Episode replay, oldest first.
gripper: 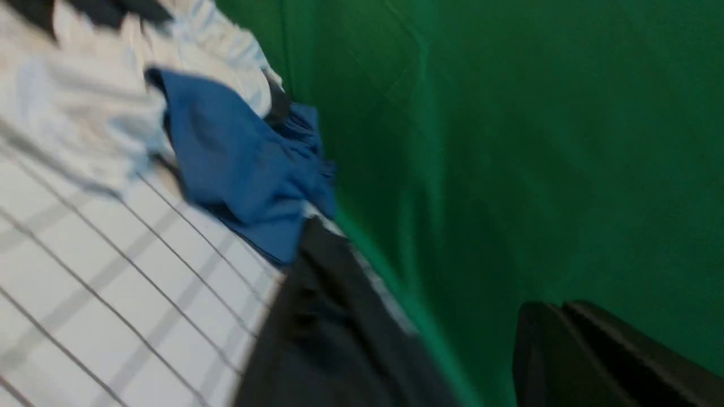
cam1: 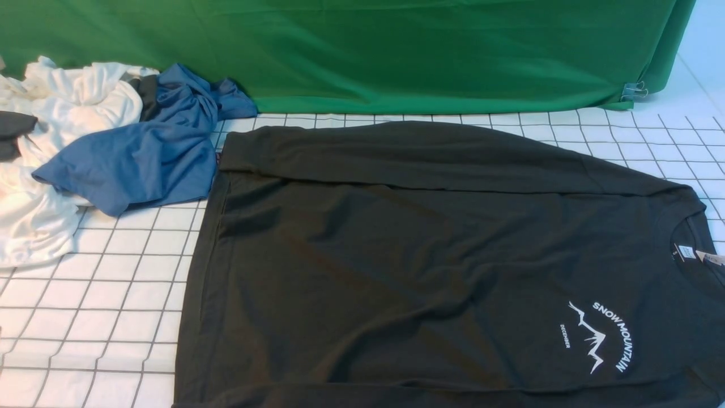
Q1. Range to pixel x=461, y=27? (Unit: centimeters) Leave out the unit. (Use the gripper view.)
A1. 56.5

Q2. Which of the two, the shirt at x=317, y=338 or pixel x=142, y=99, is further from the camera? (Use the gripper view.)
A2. shirt at x=317, y=338

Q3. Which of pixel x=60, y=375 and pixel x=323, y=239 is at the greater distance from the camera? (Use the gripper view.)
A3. pixel x=323, y=239

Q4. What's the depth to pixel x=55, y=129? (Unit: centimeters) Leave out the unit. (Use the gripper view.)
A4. 32.4

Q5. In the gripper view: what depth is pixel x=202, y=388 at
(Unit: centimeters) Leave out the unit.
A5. 30.3

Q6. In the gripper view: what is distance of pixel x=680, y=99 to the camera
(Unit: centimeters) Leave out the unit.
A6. 49.5

